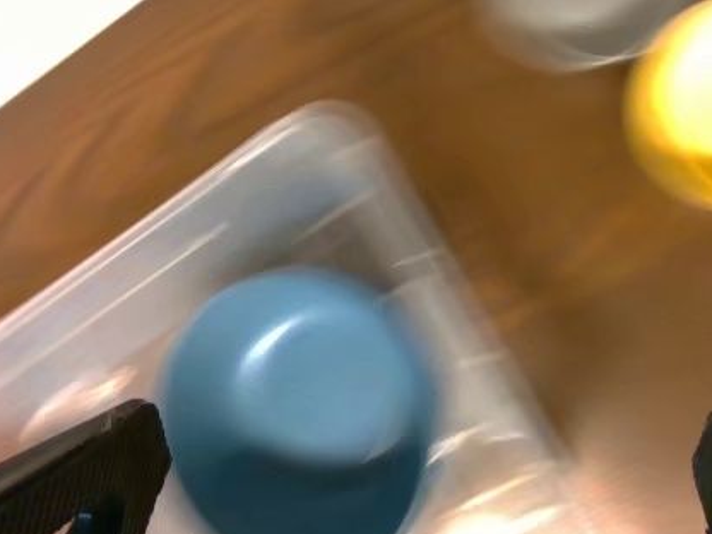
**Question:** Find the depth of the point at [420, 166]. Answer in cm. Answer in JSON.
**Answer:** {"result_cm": 37.1}

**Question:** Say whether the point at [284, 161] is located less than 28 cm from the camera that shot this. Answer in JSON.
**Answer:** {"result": false}

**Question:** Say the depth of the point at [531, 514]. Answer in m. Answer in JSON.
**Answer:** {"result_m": 0.353}

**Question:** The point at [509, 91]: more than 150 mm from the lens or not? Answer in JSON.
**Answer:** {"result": true}

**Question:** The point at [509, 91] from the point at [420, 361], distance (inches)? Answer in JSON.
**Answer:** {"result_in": 7.3}

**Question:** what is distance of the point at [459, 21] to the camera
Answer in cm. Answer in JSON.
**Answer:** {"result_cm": 35.9}

